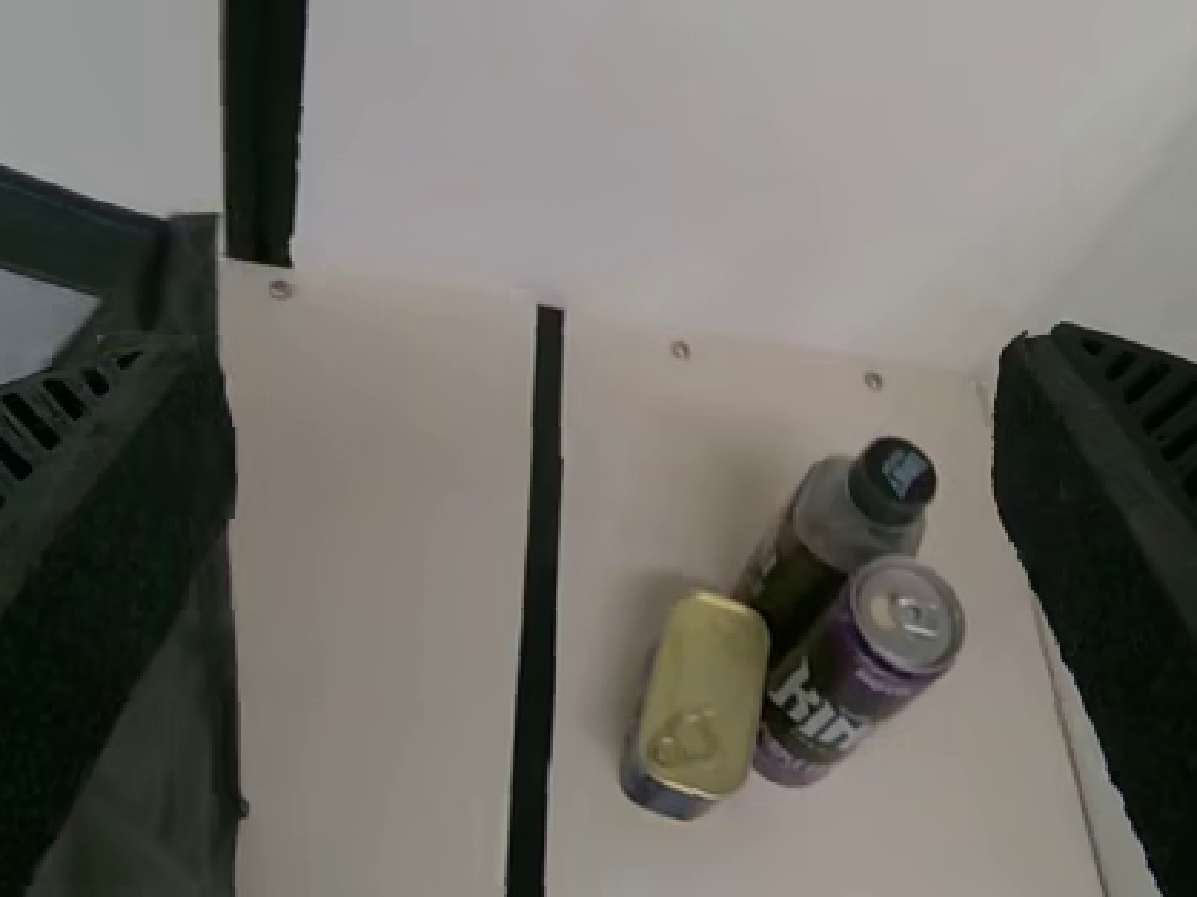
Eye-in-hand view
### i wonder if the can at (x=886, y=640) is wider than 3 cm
yes

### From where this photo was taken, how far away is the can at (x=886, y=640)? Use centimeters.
Close to 48.5 cm.

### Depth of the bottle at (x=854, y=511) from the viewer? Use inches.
Roughly 21.1 in from the viewpoint.

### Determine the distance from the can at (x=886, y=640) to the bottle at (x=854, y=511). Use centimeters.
They're about 6.8 cm apart.

